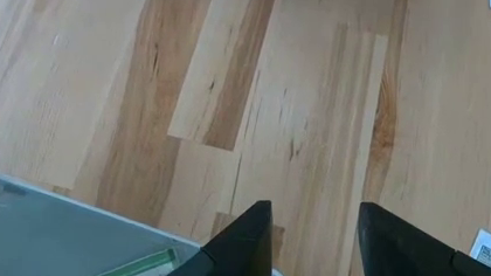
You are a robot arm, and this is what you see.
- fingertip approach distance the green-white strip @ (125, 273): 3.4 inches
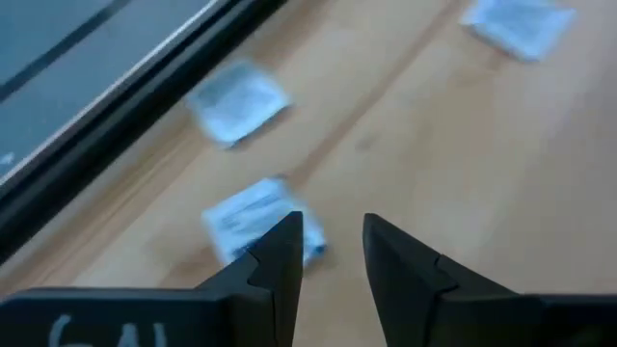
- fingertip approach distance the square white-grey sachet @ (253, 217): 2.1 inches
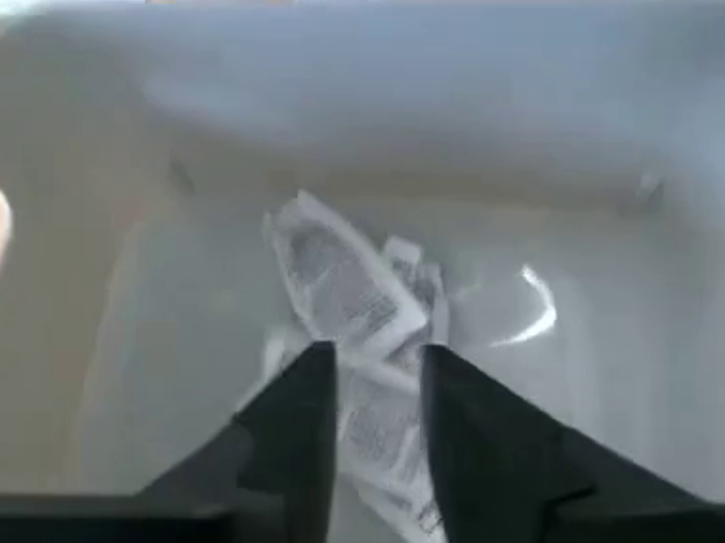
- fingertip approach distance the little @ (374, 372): 2.2 inches
